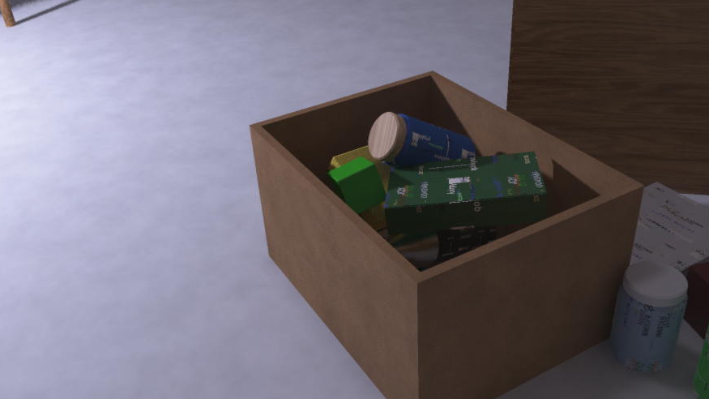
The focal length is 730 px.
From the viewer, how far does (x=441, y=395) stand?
0.784 metres

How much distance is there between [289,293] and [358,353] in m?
0.174

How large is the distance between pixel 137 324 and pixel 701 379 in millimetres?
701

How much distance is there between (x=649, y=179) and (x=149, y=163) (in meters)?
0.878

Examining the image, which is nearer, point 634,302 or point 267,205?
point 634,302

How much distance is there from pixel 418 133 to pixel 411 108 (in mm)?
190

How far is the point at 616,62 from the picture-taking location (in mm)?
1084

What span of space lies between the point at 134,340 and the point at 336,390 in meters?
0.288

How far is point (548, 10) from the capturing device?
1064 mm

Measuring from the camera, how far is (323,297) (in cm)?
93.3

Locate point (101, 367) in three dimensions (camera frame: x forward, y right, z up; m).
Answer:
(0.920, -0.320, -0.213)

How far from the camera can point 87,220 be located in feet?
3.958

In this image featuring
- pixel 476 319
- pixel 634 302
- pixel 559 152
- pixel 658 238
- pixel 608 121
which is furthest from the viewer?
pixel 608 121

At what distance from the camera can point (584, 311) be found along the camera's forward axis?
2.808ft

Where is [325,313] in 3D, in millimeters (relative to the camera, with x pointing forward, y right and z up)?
(949, -38, -148)

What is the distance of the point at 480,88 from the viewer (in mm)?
1552

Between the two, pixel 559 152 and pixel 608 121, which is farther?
pixel 608 121

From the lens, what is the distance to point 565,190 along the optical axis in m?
0.900

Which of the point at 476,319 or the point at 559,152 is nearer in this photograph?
the point at 476,319

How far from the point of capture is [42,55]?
6.142 feet

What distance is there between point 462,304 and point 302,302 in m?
0.328

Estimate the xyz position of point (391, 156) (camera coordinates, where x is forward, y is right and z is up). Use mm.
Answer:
(907, 46, 54)

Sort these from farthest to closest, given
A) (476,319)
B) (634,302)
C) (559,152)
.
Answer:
(559,152)
(634,302)
(476,319)
